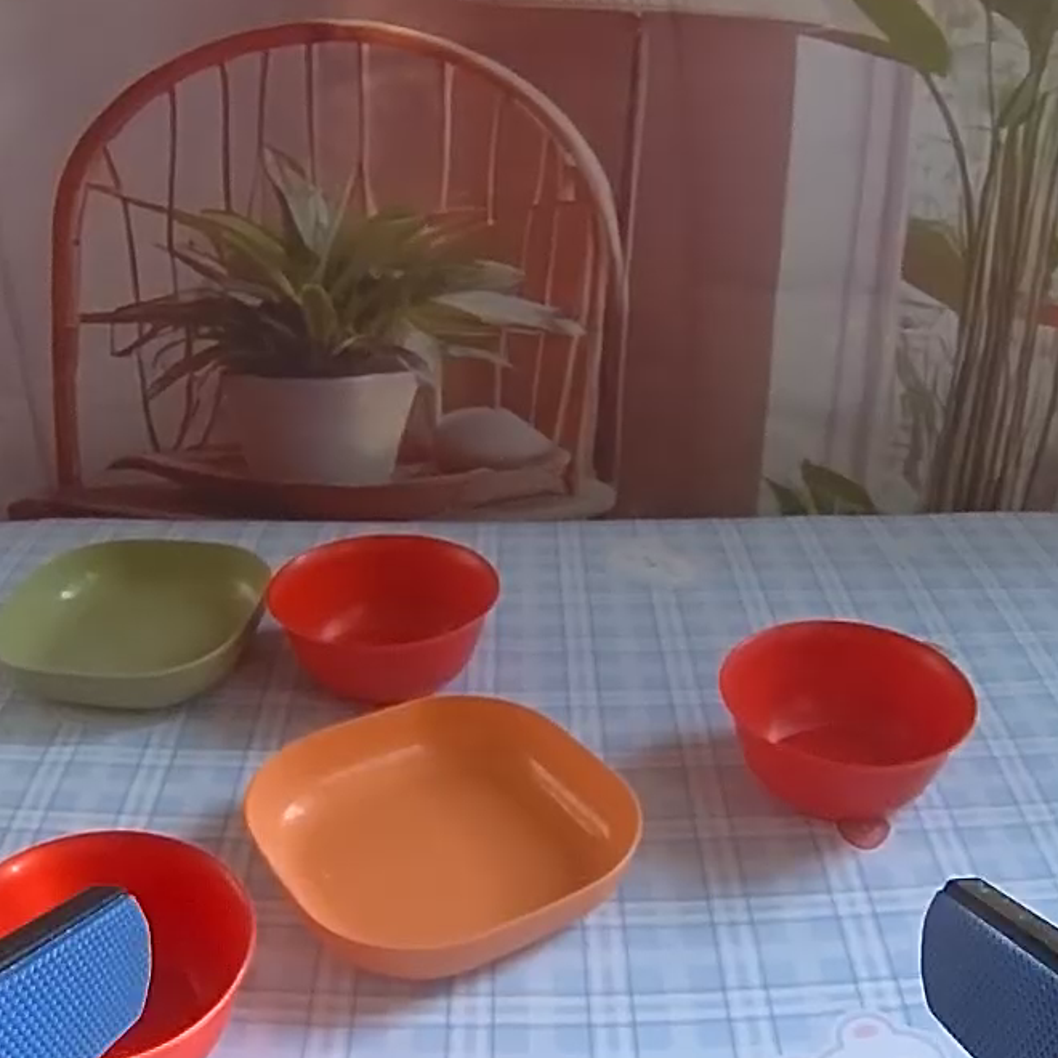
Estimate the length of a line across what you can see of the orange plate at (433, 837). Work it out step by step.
True size ≈ 14.0 cm
Edge pixels: (294, 901), (591, 753)
Size in pixels = √((591 − 294)² + (901 − 753)²) = 332 px
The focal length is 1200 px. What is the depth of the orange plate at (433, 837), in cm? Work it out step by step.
Depth = focal length × true size / size in pixels = 1200 × 14.0 / 332 = 50.6 cm
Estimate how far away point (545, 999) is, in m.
0.43
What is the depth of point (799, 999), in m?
0.43
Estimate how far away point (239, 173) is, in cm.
75.9
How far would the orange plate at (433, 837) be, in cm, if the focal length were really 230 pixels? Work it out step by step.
Depth = focal length × true size / size in pixels = 230 × 14.0 / 332 = 9.7 cm
